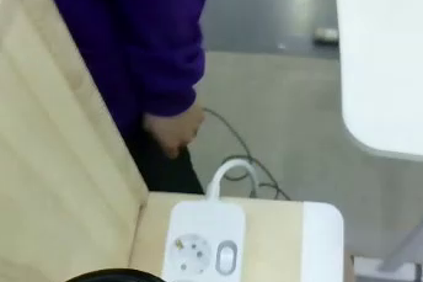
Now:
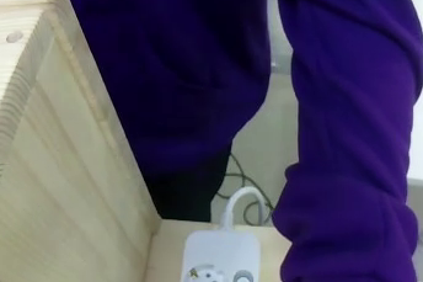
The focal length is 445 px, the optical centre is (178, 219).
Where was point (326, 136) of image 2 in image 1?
moved
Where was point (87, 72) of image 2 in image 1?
[58, 39]
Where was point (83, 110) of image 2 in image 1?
[55, 76]
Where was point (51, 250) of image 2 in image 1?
[20, 210]
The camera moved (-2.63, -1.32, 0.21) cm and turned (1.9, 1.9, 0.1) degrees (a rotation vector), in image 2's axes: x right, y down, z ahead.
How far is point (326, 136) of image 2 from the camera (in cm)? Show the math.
Match in image 1: it moved, so can't triangulate
Estimated depth ≈ 28.4 cm
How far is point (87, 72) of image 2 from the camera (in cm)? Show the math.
Match in image 1: (58, 39)
Lens distortion: too large to triangulate
Estimated depth ≈ 22.9 cm
